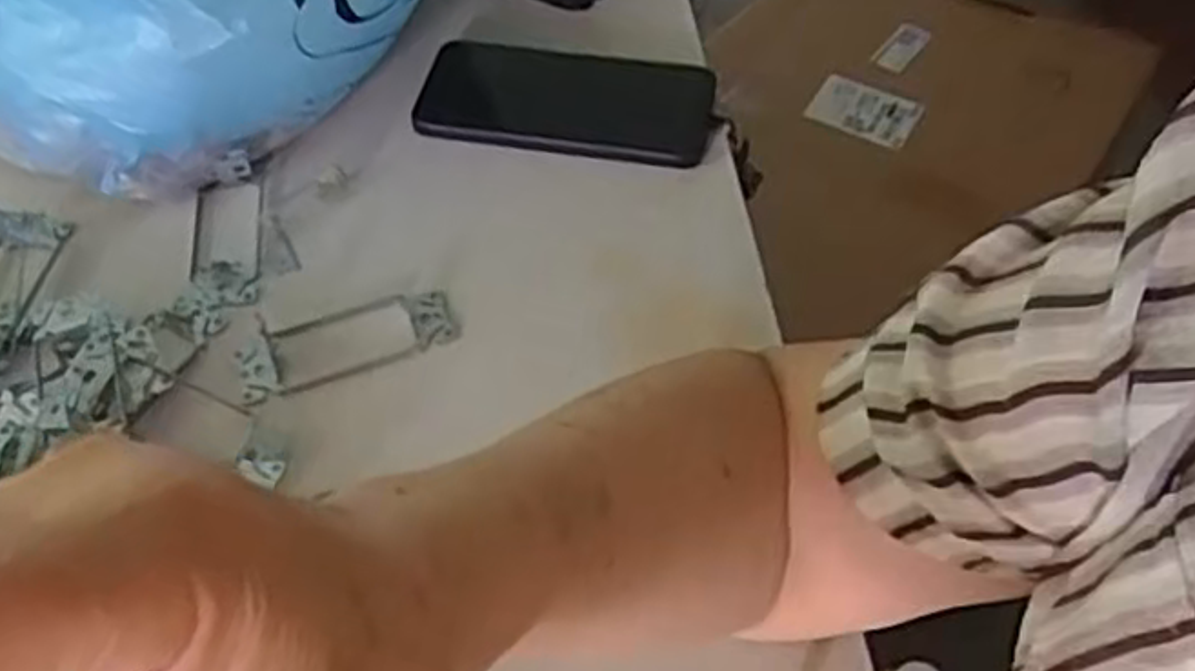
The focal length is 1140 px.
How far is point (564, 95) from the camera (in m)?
0.66
